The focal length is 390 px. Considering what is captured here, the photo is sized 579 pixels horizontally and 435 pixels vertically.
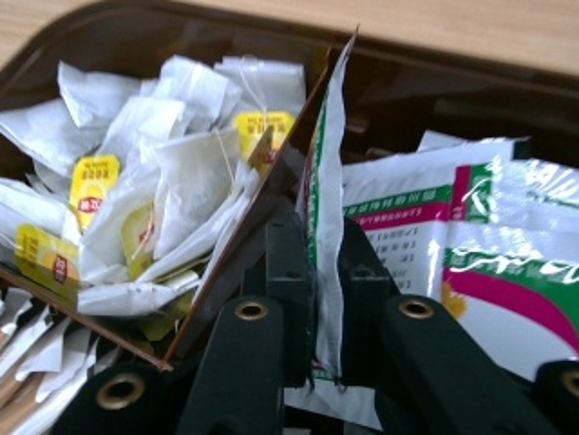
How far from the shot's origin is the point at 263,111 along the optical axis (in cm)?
16.6

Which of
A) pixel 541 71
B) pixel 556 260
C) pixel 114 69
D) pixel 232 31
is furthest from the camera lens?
pixel 114 69

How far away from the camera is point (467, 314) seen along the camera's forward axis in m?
0.113

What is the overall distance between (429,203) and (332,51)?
0.224 ft

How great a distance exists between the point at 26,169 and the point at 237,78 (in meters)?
0.101

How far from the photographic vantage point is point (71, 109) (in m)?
0.168

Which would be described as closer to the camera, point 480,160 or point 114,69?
point 480,160

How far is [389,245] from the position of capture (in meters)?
0.130

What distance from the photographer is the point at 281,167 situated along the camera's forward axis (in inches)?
5.59

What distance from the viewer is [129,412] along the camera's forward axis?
1.98 inches

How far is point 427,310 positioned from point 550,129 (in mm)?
111

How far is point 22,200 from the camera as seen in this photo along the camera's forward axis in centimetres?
14.6

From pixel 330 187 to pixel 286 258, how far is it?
1.8 cm

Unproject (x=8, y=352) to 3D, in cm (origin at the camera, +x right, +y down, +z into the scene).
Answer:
(-9.7, 4.6, 13.1)

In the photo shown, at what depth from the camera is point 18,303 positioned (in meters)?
0.144

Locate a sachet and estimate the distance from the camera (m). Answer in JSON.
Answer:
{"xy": [328, 182], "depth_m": 0.087}

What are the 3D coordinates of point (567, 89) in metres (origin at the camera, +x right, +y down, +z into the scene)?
(0.090, -0.041, 0.129)

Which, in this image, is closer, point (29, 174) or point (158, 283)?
point (158, 283)
